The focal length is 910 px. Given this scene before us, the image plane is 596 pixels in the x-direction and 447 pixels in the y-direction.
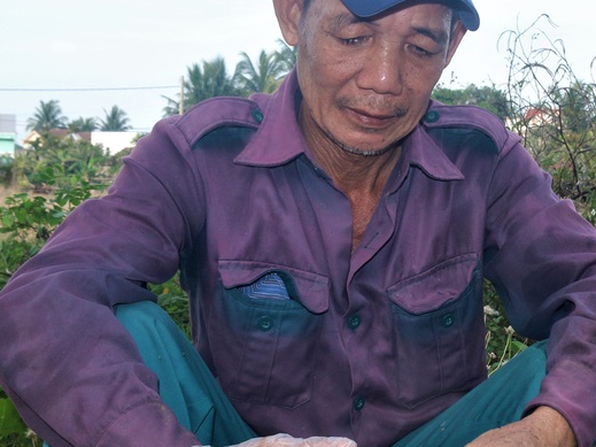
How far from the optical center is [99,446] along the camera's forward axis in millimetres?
1295

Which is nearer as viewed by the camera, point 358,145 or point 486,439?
point 486,439

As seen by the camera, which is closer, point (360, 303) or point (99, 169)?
point (360, 303)

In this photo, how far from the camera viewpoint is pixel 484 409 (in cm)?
157

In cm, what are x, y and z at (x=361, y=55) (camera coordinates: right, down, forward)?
(12, -33, 179)

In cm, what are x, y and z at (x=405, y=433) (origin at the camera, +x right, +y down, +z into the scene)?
(21, 41, 175)

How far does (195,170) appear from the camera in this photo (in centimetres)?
175

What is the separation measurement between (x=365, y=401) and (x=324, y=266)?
0.27m

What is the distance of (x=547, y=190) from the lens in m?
1.82

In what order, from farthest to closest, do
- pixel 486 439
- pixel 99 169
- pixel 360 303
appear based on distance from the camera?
pixel 99 169, pixel 360 303, pixel 486 439

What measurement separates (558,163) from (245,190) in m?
2.72

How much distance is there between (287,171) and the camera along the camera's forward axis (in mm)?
1837

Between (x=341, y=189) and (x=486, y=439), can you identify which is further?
(x=341, y=189)

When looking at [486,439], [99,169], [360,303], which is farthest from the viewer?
[99,169]

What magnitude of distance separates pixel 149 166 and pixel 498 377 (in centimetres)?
73

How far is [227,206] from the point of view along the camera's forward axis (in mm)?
1776

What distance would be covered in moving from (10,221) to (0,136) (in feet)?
167

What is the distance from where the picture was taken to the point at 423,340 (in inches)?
70.6

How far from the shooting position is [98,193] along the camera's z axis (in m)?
7.10

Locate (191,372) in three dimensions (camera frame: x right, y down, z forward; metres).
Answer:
(-0.17, 0.24, 1.52)

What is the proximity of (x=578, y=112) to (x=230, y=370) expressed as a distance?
9.75ft

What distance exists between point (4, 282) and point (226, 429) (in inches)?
101

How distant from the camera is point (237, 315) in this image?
1753mm
